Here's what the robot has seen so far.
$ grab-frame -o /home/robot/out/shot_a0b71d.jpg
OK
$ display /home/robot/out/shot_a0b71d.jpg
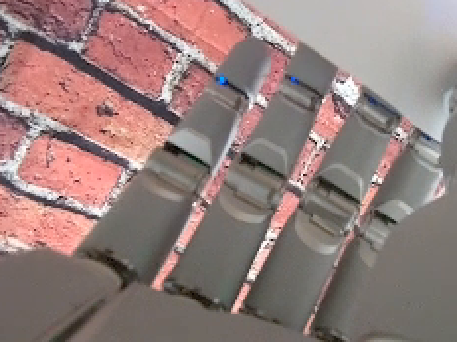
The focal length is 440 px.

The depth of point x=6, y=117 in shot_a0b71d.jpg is 51cm.
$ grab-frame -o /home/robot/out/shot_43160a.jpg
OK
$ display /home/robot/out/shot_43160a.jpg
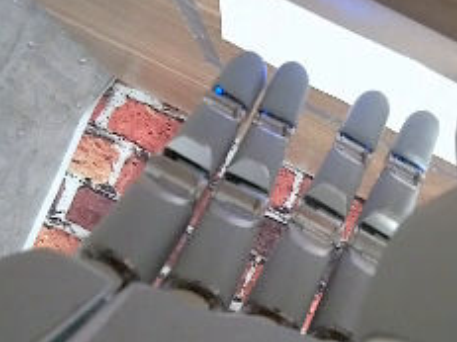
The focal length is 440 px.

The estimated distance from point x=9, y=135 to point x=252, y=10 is 41cm.
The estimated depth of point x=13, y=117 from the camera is 58cm.
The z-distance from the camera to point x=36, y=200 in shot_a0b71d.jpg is 53cm.
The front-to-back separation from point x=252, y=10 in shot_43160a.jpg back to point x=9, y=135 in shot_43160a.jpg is 31cm.
